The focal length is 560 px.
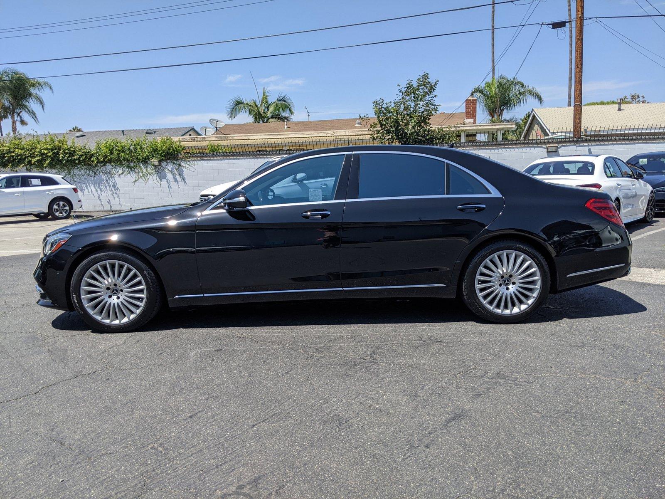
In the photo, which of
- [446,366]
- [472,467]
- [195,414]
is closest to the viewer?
[472,467]

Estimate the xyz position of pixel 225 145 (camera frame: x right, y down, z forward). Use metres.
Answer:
(-5.63, -5.45, 29.59)

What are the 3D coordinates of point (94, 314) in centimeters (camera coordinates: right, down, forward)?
(-212, 58, 504)

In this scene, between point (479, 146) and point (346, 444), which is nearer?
point (346, 444)

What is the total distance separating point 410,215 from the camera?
489cm

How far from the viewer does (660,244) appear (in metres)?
9.20

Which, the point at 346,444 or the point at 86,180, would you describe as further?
the point at 86,180

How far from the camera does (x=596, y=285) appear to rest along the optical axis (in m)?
6.37

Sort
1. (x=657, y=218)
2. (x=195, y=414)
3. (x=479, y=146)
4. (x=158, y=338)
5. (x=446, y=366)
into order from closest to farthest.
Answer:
(x=195, y=414) < (x=446, y=366) < (x=158, y=338) < (x=657, y=218) < (x=479, y=146)

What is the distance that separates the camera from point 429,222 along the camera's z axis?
16.0ft

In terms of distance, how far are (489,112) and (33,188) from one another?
3172 cm

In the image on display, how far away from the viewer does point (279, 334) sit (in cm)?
487

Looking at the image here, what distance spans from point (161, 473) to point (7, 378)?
1.99 metres

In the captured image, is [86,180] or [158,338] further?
[86,180]

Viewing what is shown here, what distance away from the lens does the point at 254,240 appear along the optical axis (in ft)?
16.1

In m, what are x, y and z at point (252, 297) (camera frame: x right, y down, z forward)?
(-0.70, 0.43, 4.98)

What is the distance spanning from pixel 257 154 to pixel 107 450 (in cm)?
1897

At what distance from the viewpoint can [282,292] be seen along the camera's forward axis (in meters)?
4.96

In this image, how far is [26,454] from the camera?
2945 mm

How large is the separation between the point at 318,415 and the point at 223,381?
87 cm

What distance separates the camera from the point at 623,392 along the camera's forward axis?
3.49 meters

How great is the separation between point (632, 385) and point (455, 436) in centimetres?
140

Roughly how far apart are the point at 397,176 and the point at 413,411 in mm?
2349
